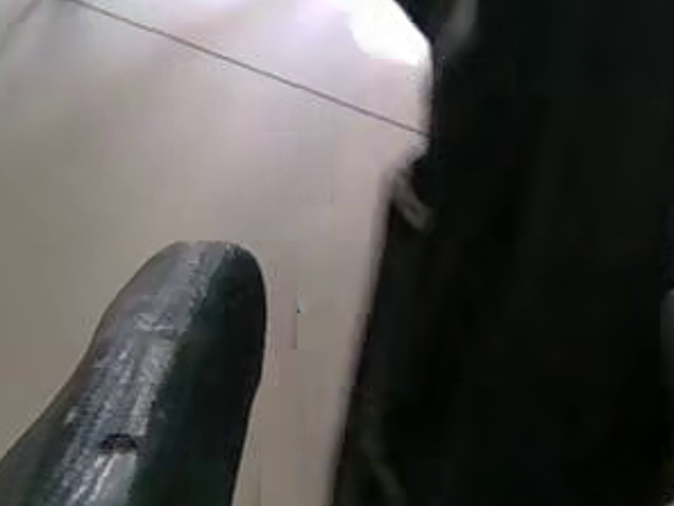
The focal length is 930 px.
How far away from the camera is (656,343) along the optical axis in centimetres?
13.9

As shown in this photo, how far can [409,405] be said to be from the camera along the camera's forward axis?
167 mm

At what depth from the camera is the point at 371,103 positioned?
104.9cm

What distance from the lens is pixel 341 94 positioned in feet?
3.443

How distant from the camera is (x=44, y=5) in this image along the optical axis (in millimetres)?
1040

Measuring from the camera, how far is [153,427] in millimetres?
71

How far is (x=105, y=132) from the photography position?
38.77 inches

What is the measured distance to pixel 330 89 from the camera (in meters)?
1.050
